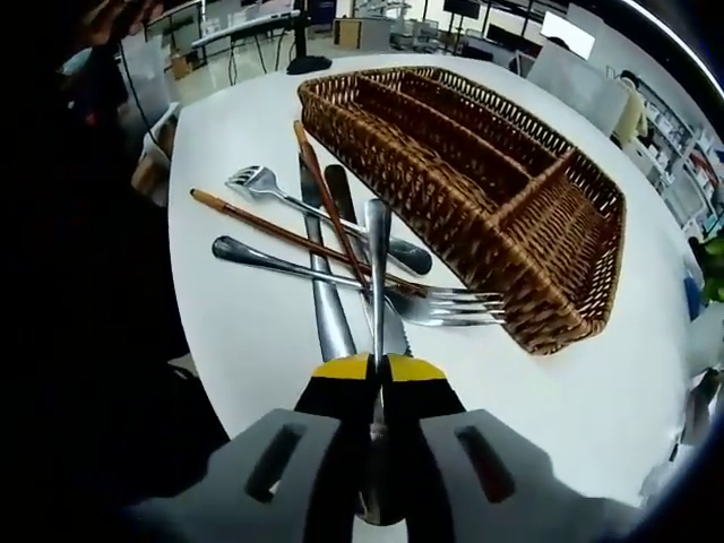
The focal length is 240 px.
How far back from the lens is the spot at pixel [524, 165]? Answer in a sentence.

Its depth is about 22.3 cm.

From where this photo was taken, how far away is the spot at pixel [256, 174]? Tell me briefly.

Roughly 18.0 cm.

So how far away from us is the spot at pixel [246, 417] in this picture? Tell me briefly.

Estimated at 9.8 cm.

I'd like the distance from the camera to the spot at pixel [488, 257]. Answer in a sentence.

That's 12.8 cm.

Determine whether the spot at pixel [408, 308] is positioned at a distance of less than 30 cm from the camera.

yep

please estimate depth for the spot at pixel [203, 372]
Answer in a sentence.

That's 10.8 cm.

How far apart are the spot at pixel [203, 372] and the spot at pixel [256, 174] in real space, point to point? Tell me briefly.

Best guess: 16.0 cm.

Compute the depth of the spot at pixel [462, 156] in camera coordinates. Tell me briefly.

19.9 cm from the camera.

